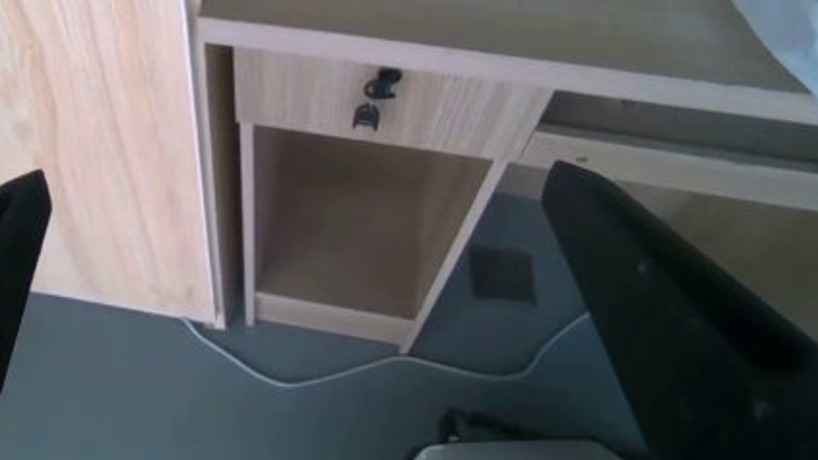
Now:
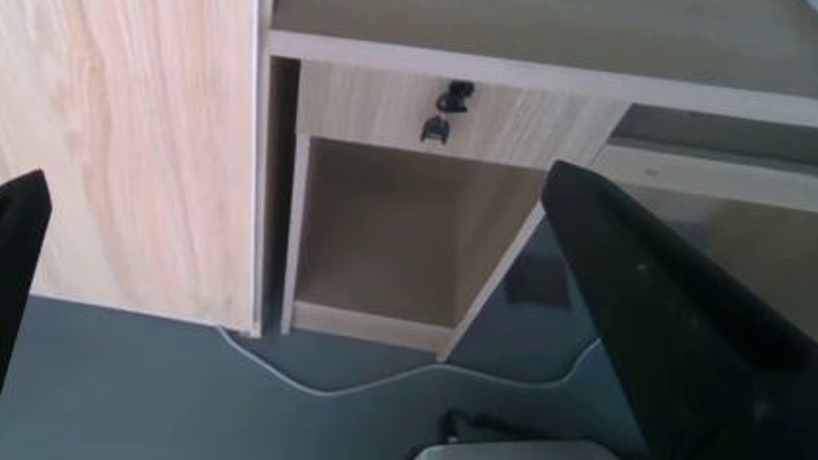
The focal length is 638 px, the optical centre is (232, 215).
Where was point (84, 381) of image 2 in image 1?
[49, 372]
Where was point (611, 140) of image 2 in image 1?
[540, 127]
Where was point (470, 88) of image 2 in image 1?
[397, 74]
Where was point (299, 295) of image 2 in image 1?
[260, 287]
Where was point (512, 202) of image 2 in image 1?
[460, 193]
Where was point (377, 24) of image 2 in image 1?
[304, 11]
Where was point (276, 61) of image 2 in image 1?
[211, 48]
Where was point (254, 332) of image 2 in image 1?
[218, 324]
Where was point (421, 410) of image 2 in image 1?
[382, 401]
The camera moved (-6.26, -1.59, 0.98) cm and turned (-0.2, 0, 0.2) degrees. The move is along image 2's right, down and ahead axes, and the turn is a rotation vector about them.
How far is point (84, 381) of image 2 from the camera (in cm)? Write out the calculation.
Same point in image 1: (49, 372)
Lens distortion: small
Without the rotation = (49, 372) rotated by (0.2, 0, -0.2) degrees = (50, 370)
Shift in x = 50 - 84 = -34 px
Pixels from centre = 50 - 232 = -182 px
Depth = (focal length × move right - pixels from centre × move ahead) / shift = (638 × (-6.26) - (-182) × 0.98) / (-34) = (-3993.88 - (-178.36)) / (-34) = -3815.52 / (-34) = 112.2 cm
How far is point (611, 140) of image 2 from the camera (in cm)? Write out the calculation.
Same point in image 1: (540, 127)
Lens distortion: small
Without the rotation = (540, 127) rotated by (0.2, 0, -0.2) degrees = (540, 124)
Shift in x = 540 - 611 = -71 px
Pixels from centre = 540 - 232 = 308 px
Depth = (focal length × move right - pixels from centre × move ahead) / shift = (638 × (-6.26) - 308 × 0.98) / (-71) = (-3993.88 - 301.84) / (-71) = -4295.72 / (-71) = 60.5 cm
